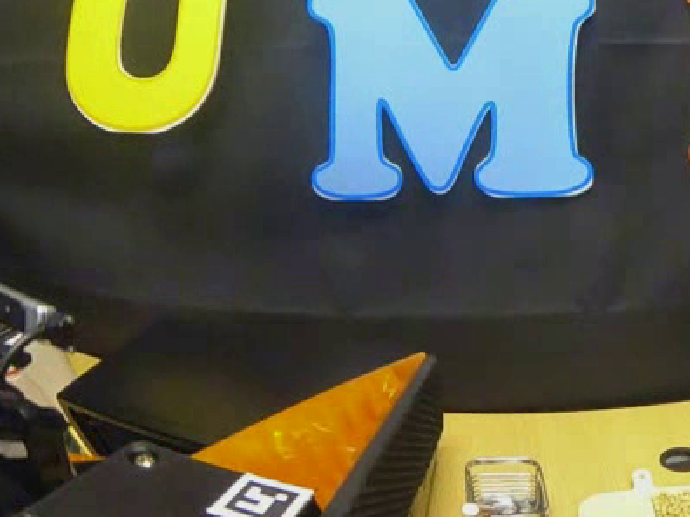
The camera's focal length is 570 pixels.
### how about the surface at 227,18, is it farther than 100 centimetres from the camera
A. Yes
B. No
B

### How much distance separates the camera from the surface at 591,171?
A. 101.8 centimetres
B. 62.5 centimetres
B

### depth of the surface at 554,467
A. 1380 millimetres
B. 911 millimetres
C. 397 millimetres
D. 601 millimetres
D

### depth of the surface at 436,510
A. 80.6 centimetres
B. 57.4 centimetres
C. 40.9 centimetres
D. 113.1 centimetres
B

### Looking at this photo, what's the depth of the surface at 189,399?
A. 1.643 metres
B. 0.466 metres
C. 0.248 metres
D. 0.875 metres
D

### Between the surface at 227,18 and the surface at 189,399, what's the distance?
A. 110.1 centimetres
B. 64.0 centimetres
B

